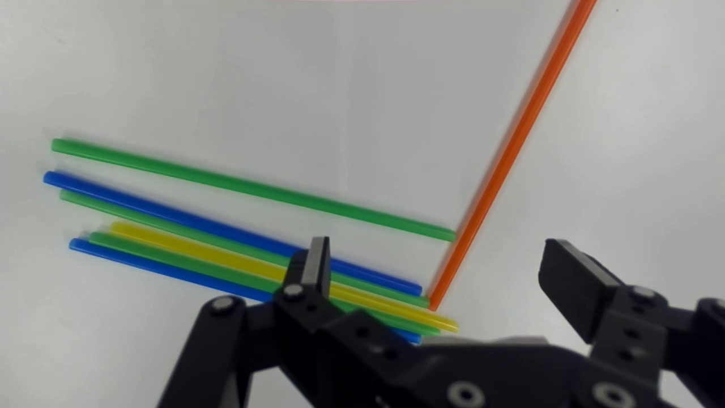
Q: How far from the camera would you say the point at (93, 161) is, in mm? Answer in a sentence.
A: I'd say 241 mm.
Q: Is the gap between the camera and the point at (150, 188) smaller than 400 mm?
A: Yes.
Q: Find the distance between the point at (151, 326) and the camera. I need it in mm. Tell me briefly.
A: 292 mm from the camera.
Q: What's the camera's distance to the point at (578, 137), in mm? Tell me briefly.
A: Estimated at 251 mm.
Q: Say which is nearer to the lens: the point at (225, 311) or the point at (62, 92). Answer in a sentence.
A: That's the point at (225, 311).
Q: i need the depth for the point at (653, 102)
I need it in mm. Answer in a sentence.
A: It's about 244 mm away.
